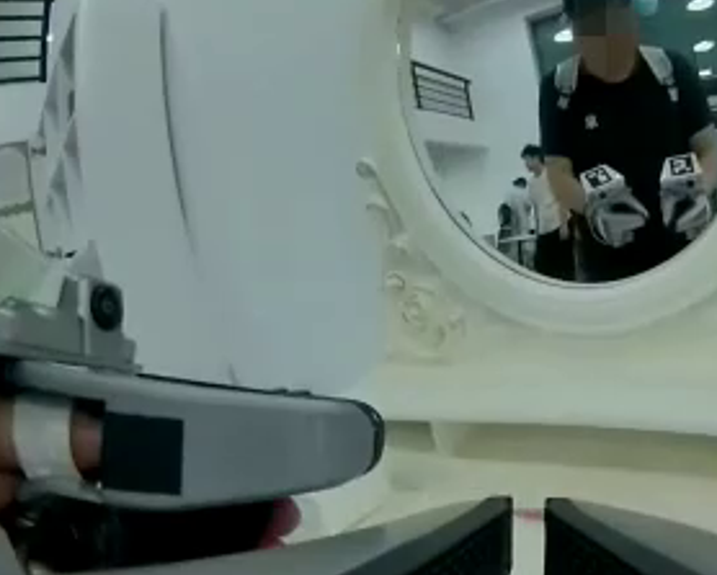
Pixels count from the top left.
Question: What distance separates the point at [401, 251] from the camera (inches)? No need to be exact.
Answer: 22 in

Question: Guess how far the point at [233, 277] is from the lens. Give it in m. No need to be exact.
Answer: 1.03 m

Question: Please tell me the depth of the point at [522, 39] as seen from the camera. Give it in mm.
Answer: 403 mm

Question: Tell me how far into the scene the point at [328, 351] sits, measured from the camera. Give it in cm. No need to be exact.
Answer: 82 cm

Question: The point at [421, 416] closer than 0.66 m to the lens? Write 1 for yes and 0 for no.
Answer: 1

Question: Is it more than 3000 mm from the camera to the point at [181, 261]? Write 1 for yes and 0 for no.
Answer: 0

